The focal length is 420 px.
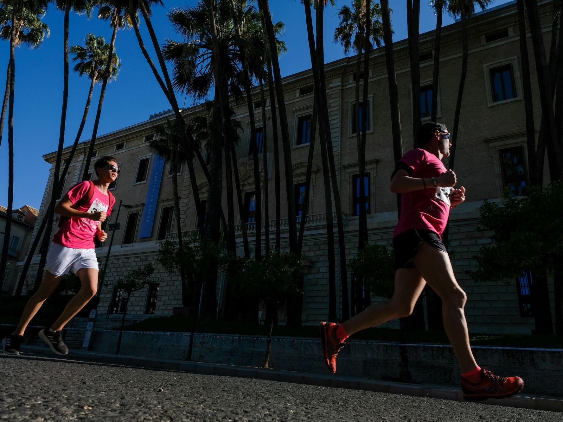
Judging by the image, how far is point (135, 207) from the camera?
106ft

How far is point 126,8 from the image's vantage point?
2183 cm

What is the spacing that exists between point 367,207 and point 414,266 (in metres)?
19.7

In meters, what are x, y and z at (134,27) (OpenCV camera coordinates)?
(-6.90, -8.62, 19.44)

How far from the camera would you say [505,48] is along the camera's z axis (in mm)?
20932

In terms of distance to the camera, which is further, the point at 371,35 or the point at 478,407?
the point at 371,35

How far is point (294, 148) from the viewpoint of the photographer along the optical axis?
25.9m

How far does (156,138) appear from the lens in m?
33.0

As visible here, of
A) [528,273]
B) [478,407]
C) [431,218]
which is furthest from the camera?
[528,273]

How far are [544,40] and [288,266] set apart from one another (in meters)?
16.0

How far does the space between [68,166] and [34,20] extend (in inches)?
365

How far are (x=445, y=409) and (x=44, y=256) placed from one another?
949 inches

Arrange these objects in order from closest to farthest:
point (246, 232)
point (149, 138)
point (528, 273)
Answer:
1. point (528, 273)
2. point (246, 232)
3. point (149, 138)

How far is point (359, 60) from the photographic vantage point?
2116 centimetres

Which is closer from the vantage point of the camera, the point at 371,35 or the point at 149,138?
the point at 371,35

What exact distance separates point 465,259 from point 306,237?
7.80 meters

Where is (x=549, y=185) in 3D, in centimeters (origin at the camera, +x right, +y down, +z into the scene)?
(621, -59, 990)

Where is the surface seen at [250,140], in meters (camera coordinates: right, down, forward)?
(-2.01, -4.60, 27.25)

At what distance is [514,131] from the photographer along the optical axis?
19.4m

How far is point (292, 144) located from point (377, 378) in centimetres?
1854

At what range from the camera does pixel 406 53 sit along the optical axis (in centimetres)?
2337

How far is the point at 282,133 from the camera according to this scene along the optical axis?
15772 millimetres

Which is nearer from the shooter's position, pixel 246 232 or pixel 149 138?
pixel 246 232
